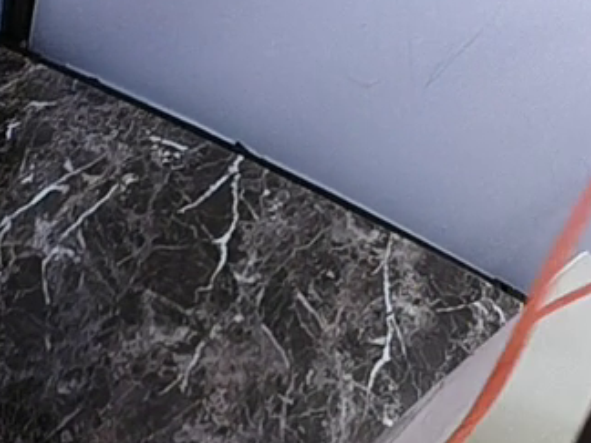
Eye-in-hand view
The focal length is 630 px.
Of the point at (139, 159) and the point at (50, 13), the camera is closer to the point at (139, 159).
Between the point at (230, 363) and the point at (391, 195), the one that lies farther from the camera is the point at (391, 195).
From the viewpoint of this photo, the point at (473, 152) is 657 millimeters away.
